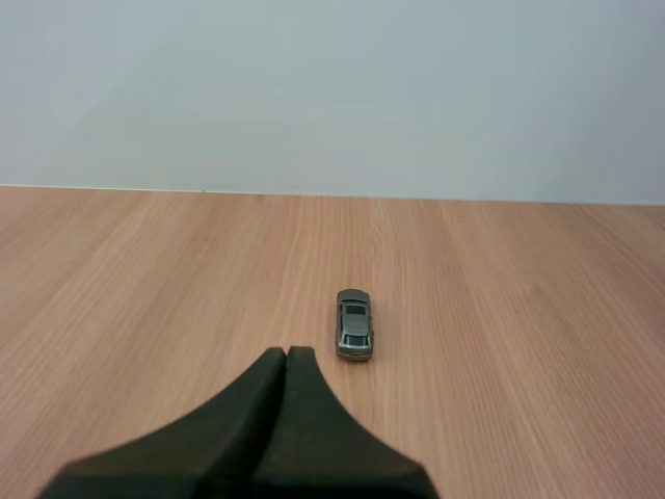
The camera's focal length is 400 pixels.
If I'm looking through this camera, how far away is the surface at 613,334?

Depth: 30.9cm.

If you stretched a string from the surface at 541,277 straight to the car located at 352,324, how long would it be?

They're about 19.6cm apart.

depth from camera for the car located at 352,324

I'd say 28.4cm.

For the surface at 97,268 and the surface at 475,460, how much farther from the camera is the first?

by 13.9cm

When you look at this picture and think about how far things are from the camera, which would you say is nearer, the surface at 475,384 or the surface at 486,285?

The surface at 475,384, it seems.

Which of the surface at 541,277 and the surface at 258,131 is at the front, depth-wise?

That's the surface at 541,277.

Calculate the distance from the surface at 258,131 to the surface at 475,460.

Approximately 37.7cm.

